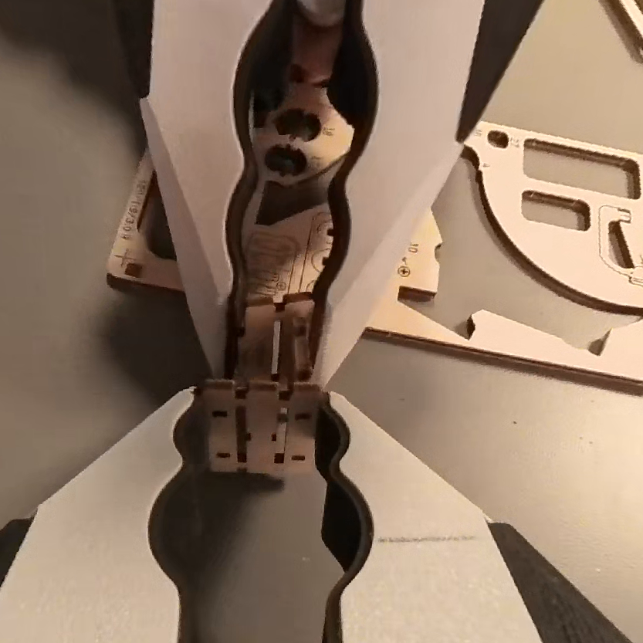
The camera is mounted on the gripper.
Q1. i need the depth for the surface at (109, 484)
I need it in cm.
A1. 9.7 cm.

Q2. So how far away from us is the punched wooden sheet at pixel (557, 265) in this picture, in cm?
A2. 20.8 cm.

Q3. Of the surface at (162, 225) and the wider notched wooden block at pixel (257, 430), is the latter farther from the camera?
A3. No.

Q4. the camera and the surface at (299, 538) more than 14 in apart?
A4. No.

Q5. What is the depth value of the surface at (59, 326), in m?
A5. 0.169 m.

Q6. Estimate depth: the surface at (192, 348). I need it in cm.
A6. 17.3 cm.

